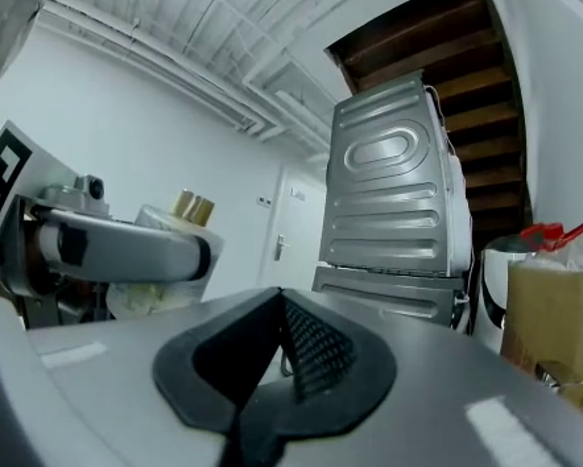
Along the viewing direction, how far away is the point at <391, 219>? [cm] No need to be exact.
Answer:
64 centimeters
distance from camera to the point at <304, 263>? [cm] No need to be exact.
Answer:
283 centimeters
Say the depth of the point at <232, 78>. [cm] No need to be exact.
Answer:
164 centimeters
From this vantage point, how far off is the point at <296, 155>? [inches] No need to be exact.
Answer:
107 inches
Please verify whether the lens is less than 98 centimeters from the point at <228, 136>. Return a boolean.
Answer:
false
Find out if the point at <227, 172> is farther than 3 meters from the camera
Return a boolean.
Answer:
false
